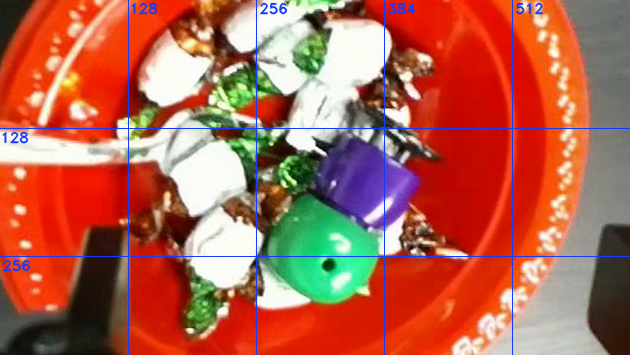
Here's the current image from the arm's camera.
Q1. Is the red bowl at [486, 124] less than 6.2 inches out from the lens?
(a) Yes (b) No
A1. b

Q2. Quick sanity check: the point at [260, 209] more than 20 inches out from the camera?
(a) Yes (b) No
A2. b

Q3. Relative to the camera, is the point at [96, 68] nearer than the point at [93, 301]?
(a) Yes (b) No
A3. b

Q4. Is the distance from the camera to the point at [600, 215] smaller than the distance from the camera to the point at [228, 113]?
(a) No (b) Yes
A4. a

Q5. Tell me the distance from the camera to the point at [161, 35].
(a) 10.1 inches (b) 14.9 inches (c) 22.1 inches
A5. a

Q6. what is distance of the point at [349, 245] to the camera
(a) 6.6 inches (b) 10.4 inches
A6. b

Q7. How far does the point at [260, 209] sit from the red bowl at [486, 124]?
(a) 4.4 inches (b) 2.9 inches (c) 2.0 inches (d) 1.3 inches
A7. b

